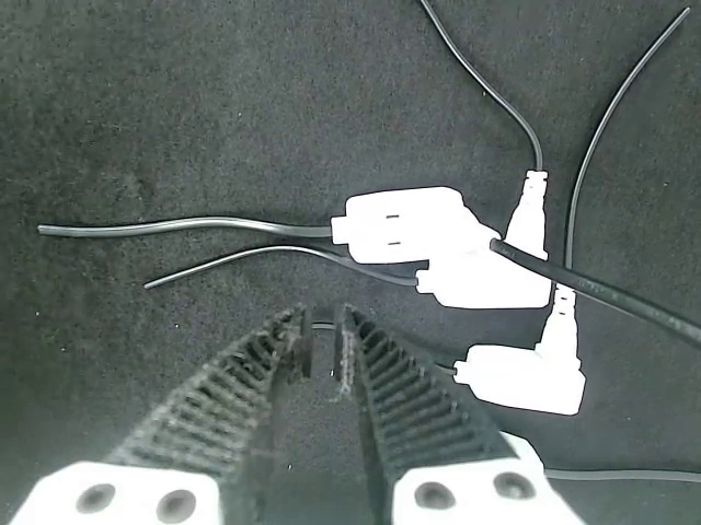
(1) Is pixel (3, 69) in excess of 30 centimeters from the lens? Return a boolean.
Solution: False
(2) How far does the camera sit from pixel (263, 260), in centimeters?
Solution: Roughly 24 centimeters.
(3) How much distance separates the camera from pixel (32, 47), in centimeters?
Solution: 22 centimeters or so.
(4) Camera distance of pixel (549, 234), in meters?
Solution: Around 0.25 meters.
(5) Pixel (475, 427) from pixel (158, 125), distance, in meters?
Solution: 0.20 meters
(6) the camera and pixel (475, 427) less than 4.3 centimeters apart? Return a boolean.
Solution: False
